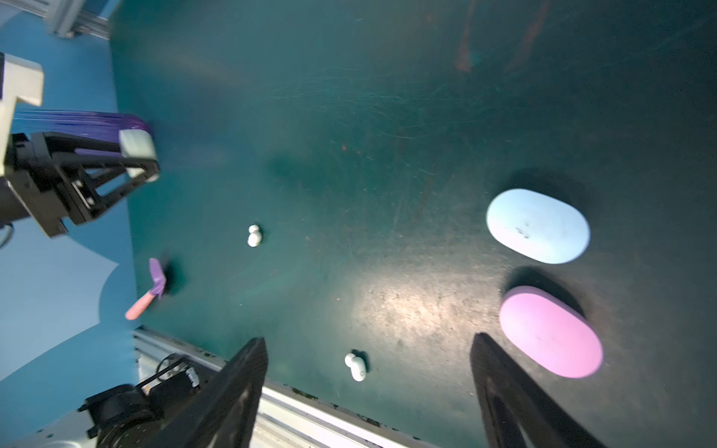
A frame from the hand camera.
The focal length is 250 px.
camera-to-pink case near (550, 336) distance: 16.8 cm
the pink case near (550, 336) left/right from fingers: 12.3 cm to the right
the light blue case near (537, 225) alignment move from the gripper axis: 11.3 cm to the right / 0.5 cm up
